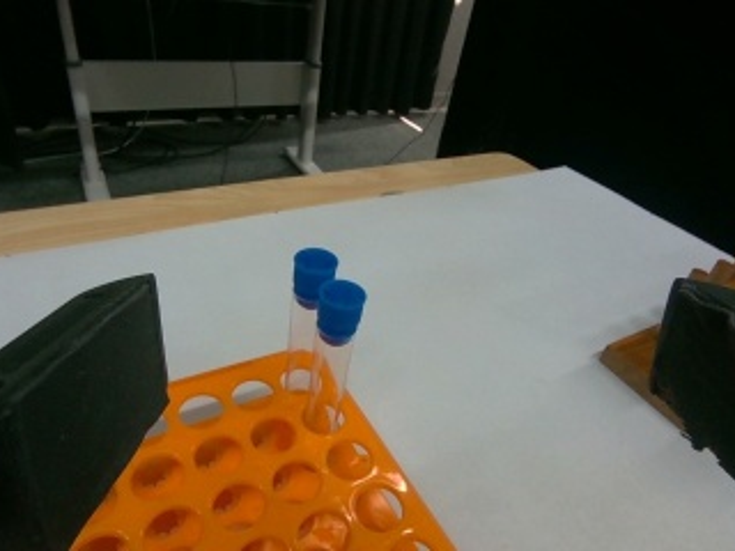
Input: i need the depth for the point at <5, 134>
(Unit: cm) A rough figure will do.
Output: 135 centimeters
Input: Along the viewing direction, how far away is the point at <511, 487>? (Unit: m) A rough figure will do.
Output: 0.25 meters
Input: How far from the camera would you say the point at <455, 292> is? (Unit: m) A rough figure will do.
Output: 0.38 meters
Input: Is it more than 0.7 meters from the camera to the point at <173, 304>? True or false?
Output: false
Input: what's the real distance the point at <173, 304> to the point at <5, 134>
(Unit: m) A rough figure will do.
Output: 1.40 meters
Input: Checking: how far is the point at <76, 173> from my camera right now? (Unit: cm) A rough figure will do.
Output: 168 centimeters
